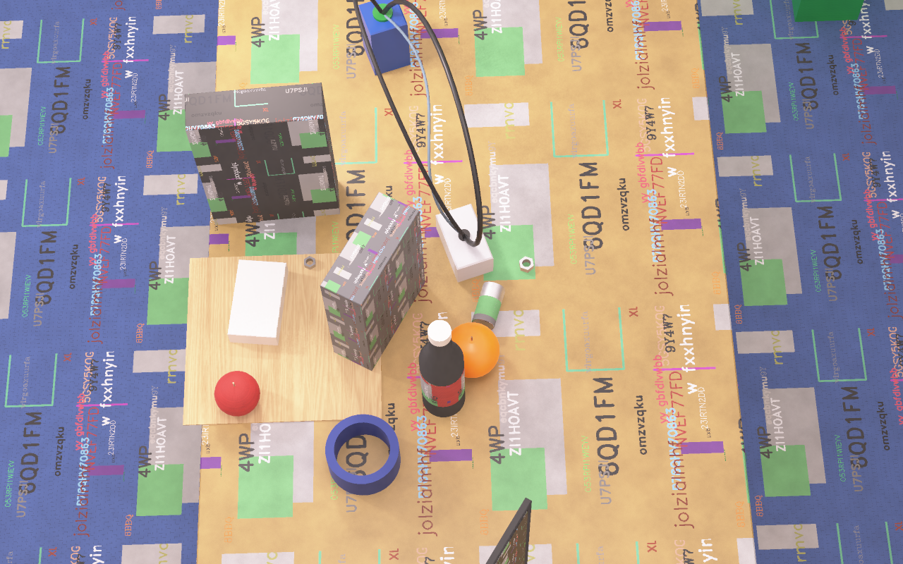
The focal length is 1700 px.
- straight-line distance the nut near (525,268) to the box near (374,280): 0.32 m.
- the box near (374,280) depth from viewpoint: 2.21 m.
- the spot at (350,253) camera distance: 2.23 m.
